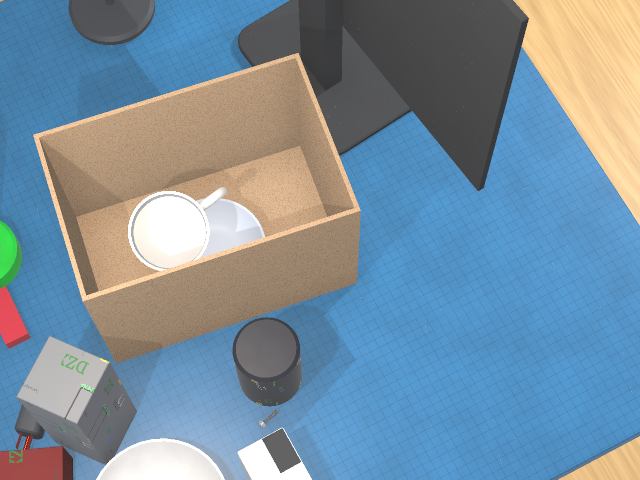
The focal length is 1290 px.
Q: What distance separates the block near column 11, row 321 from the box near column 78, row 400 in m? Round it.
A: About 0.3 m.
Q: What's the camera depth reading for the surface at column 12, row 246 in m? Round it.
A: About 1.5 m.
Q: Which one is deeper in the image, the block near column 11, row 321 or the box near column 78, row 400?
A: The block.
